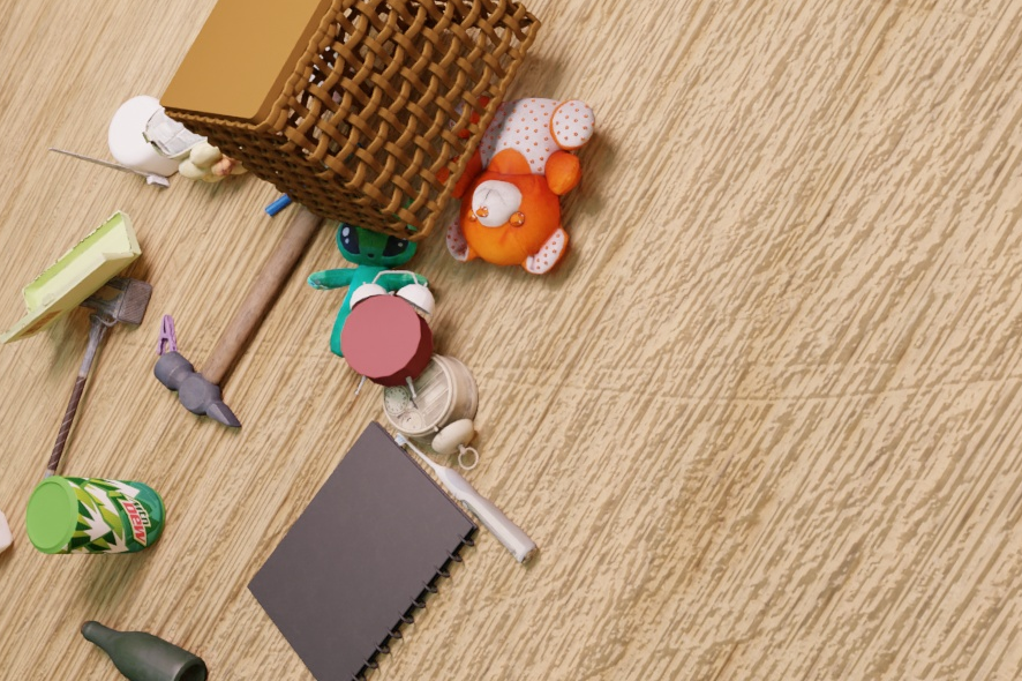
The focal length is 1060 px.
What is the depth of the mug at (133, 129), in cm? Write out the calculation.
Opposite edges: (143, 95), (143, 172)
Real size across the line of sight ≈ 9.8 cm
Size in the image = 172 - 95 = 77 px
Depth = focal length · real size / size in the image = 1060 · 9.8 / 77 = 134.9 cm
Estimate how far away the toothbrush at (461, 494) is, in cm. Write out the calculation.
Opposite edges: (397, 434), (527, 560)
Real size across the line of sight ≈ 17.5 cm
Size in the image = √((527 - 397)² + (560 - 434)²) = 181 px
Depth = focal length · real size / size in the image = 1060 · 17.5 / 181 = 102.5 cm
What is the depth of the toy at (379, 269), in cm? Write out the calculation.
Opposite edges: (329, 350), (422, 275)
Real size across the line of sight ≈ 12.6 cm
Size in the image = √((422 - 329)² + (350 - 275)²) = 119 px
Depth = focal length · real size / size in the image = 1060 · 12.6 / 119 = 112.2 cm
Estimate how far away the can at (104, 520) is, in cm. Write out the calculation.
Opposite edges: (25, 515), (165, 515)
Real size across the line of sight ≈ 15.8 cm
Size in the image = 165 - 25 = 140 px
Depth = focal length · real size / size in the image = 1060 · 15.8 / 140 = 119.6 cm
